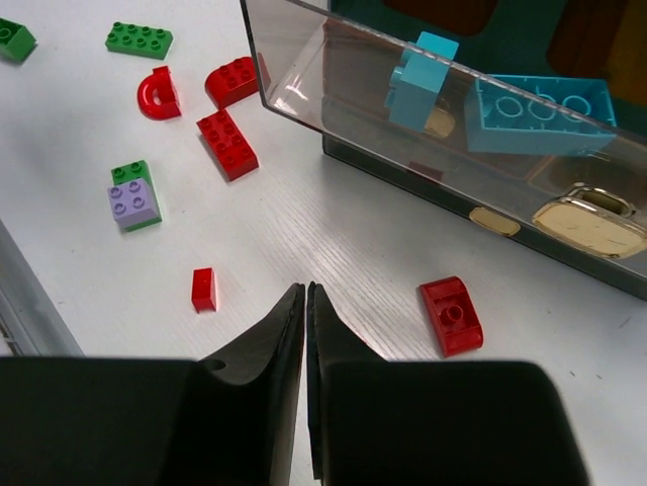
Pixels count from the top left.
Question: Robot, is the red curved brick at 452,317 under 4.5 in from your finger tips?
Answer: nope

